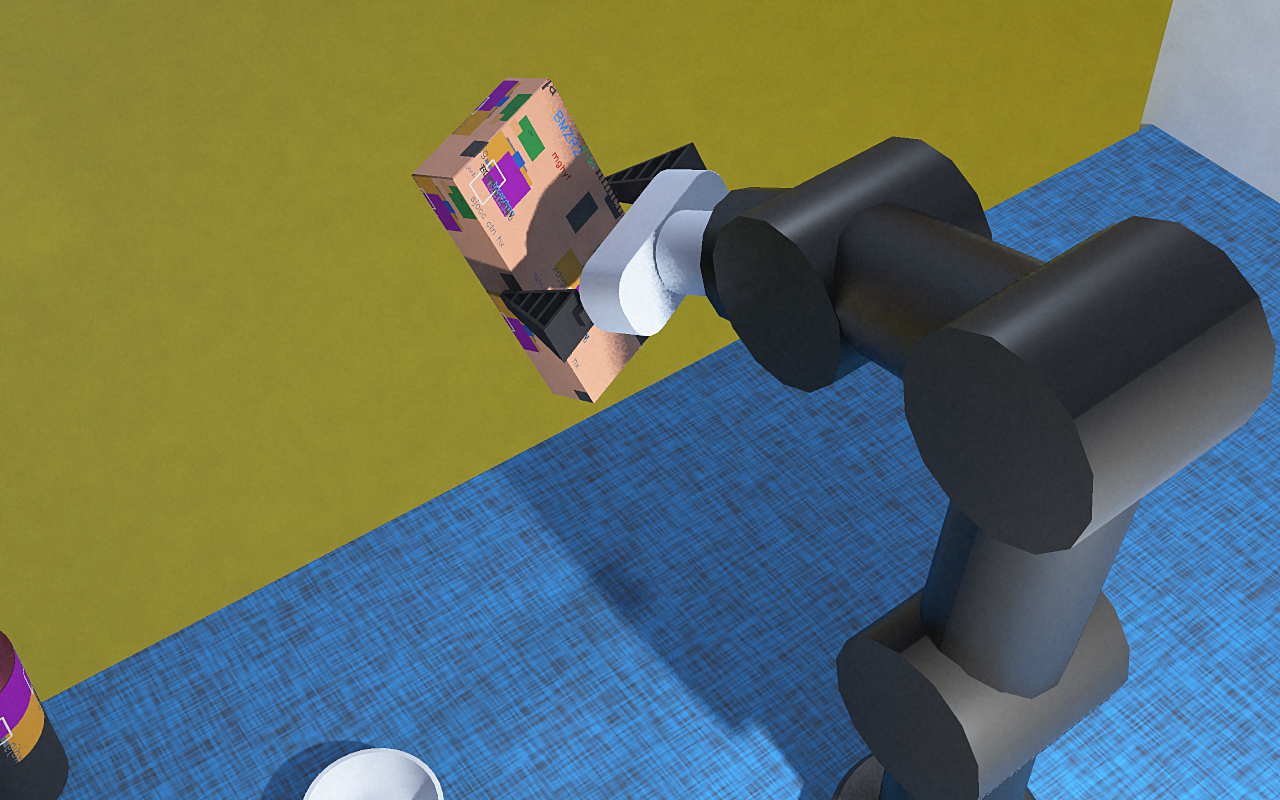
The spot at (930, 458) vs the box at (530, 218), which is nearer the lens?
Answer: the spot at (930, 458)
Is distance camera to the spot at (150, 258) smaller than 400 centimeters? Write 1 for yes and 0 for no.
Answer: 1
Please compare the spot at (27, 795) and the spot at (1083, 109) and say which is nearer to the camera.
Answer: the spot at (27, 795)
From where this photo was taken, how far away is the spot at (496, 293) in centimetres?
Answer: ~94.3 centimeters
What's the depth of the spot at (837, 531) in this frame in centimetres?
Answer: ~109.3 centimeters
